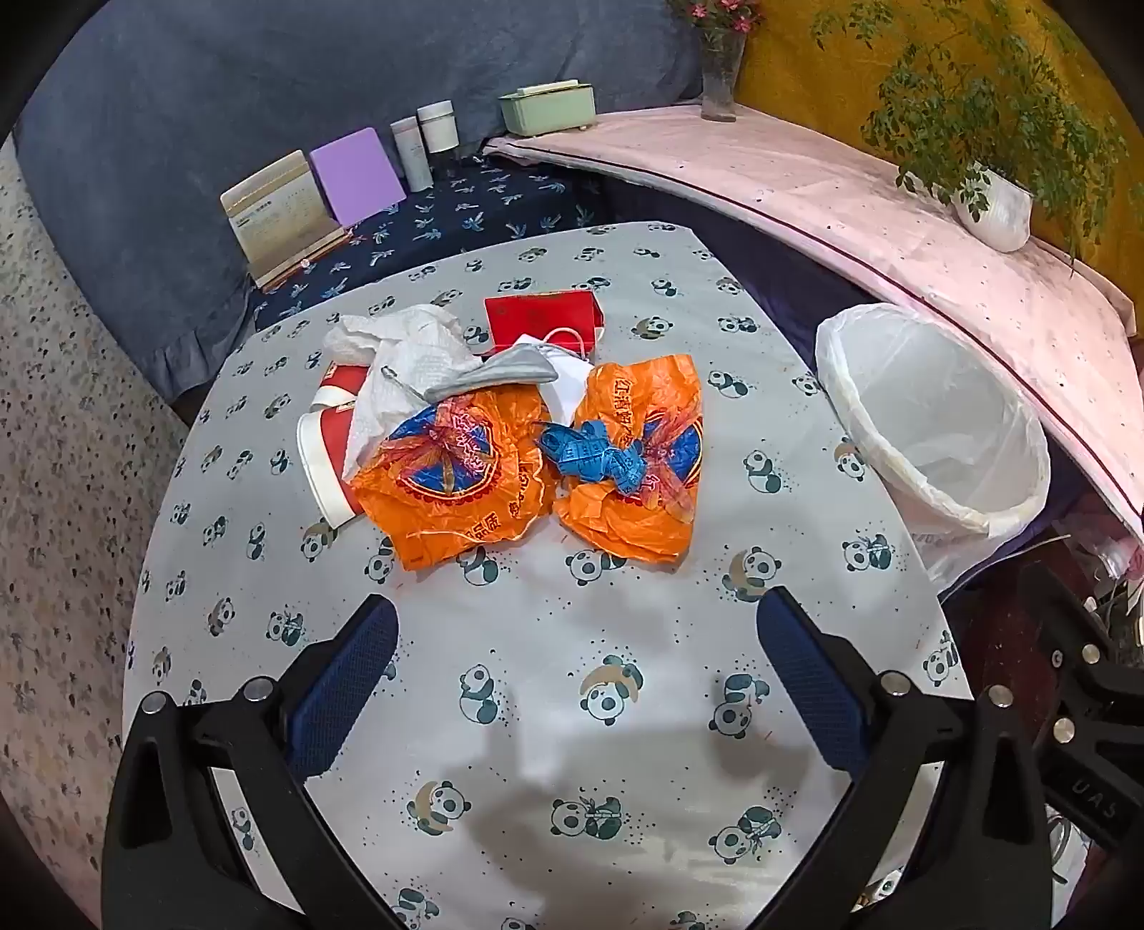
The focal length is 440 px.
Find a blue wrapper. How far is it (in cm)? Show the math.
Pixel: (593, 454)
Edges: (540, 440), (645, 464)
Span in the image = √((645 − 540)² + (464 − 440)²) = 108 px
Actual span ≈ 6.4 cm
Distance from the camera = focal length × actual span ÷ span in the image = 440 × 6.4 ÷ 108 = 26.1 cm
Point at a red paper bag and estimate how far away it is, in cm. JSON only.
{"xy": [543, 318], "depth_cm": 35.2}
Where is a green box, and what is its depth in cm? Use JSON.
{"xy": [546, 107], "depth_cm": 71.7}
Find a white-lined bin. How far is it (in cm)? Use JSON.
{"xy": [937, 423], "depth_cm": 37.6}
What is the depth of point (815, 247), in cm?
41.1
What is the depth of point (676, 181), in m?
0.524
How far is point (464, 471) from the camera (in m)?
0.249
